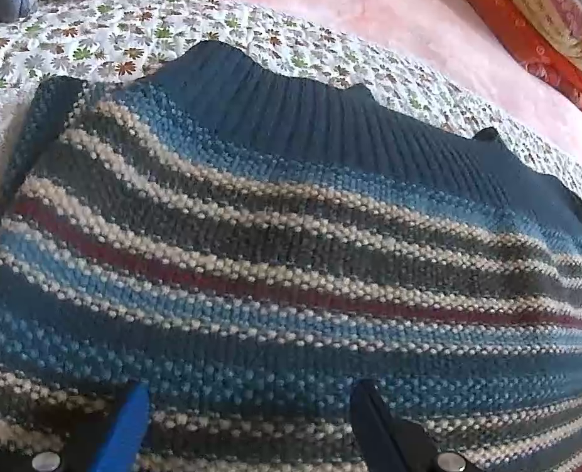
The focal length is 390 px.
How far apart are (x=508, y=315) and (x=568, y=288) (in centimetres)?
9.2

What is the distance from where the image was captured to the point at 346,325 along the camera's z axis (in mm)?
147

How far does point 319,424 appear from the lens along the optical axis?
12.3cm

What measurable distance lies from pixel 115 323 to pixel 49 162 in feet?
0.226

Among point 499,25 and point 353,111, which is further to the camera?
point 499,25

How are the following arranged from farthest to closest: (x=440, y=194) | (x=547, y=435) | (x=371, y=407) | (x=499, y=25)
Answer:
(x=499, y=25)
(x=440, y=194)
(x=547, y=435)
(x=371, y=407)

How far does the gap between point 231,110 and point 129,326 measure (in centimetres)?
11.9

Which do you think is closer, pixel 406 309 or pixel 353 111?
pixel 406 309

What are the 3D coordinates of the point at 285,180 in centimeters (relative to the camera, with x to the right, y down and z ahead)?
(-0.2, -2.6, 17.8)

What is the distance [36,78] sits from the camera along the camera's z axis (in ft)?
0.616

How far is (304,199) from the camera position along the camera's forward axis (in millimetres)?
173

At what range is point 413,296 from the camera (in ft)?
0.537

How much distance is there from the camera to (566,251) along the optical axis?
0.239m

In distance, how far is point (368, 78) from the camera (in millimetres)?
292

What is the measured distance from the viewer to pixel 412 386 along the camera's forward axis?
139 millimetres

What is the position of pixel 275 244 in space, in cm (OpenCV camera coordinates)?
(-0.6, 0.3, 15.8)

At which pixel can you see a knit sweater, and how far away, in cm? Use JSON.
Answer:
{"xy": [279, 271], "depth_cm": 15.3}

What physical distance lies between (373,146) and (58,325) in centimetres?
17.8
